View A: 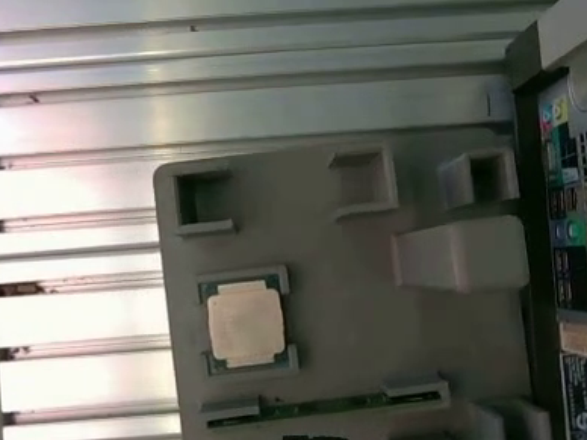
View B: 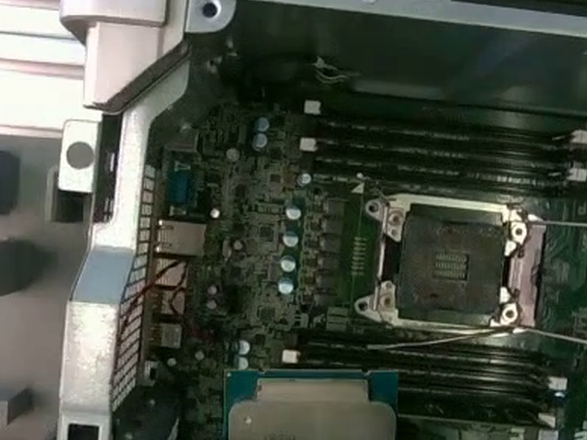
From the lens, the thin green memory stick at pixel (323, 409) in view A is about 357 millimeters away.
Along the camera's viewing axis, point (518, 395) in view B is 341 millimeters out.
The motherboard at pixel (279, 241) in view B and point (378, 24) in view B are 158 millimeters apart.
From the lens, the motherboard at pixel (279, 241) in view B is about 340 millimeters away.
